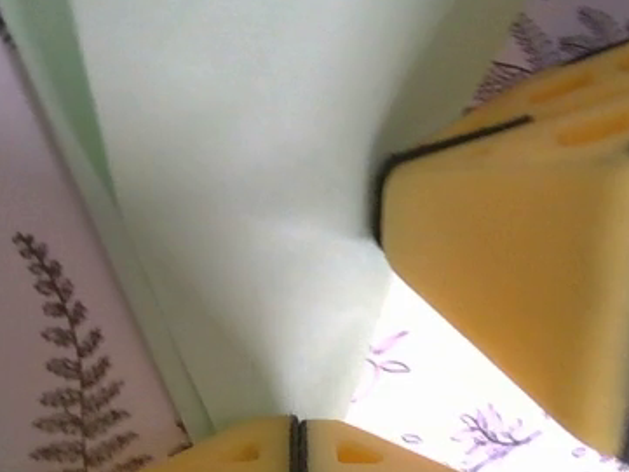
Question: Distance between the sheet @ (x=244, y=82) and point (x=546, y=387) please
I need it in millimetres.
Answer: 50

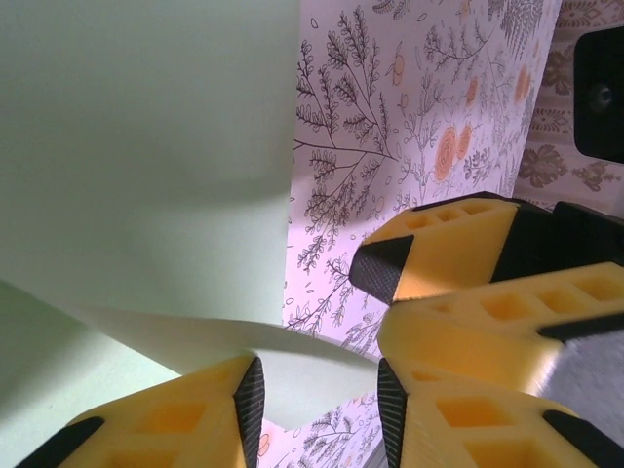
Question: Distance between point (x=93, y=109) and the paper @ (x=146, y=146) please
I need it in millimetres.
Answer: 14

